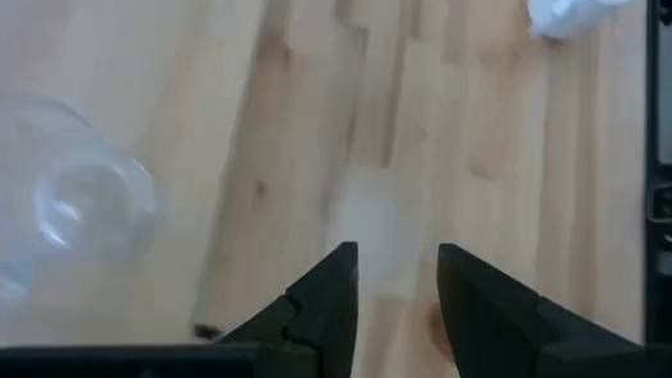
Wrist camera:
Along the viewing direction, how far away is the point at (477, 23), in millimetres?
483 millimetres.
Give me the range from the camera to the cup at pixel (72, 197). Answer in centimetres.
25.4 centimetres.
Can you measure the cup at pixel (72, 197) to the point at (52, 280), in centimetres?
4.8 centimetres.
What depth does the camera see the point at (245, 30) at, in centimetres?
28.7 centimetres.
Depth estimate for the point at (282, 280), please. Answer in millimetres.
406 millimetres.
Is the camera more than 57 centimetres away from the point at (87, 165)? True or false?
False.
